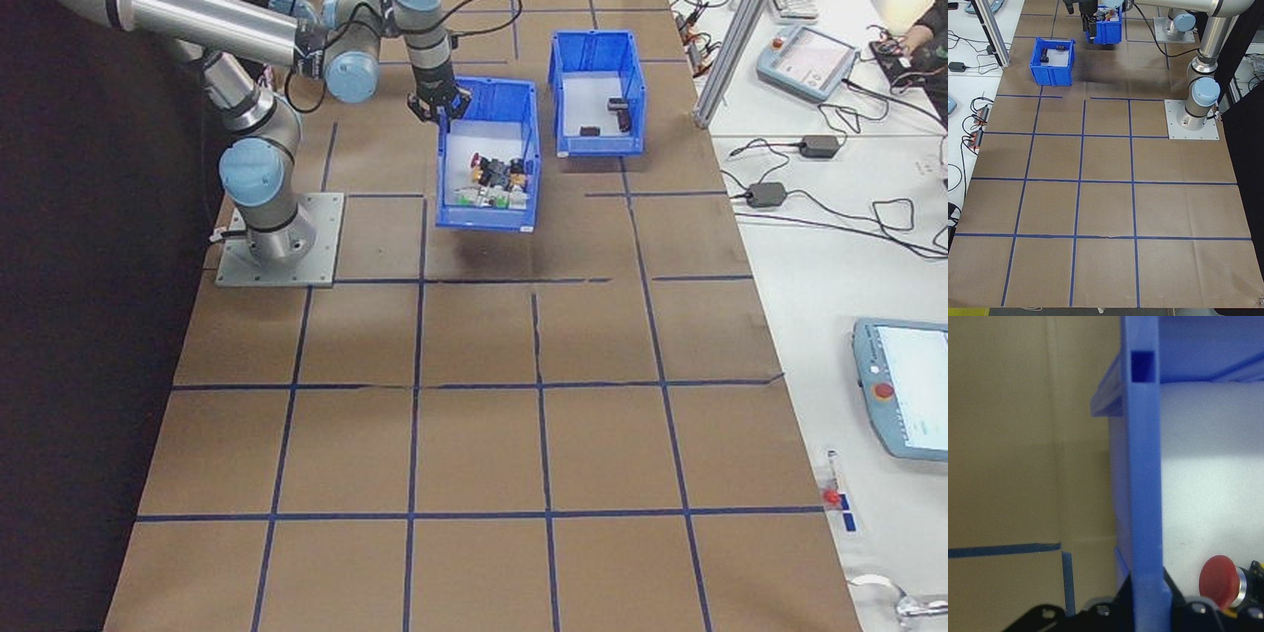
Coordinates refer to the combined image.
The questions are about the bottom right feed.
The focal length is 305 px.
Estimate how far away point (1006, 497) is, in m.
0.307
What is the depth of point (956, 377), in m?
0.291
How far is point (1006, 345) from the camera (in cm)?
29.4
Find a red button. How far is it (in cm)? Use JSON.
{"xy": [1221, 579], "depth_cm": 26.8}
